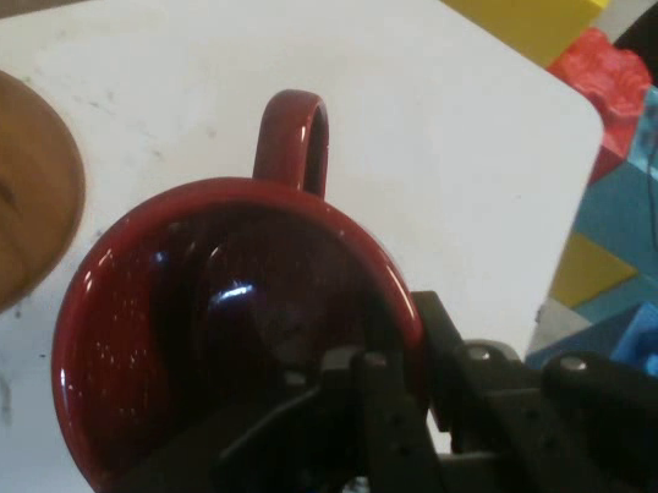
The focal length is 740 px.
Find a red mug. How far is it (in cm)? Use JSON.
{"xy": [221, 289], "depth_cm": 23.3}
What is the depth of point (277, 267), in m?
0.230
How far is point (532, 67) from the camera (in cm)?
55.3
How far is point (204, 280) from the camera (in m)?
0.231
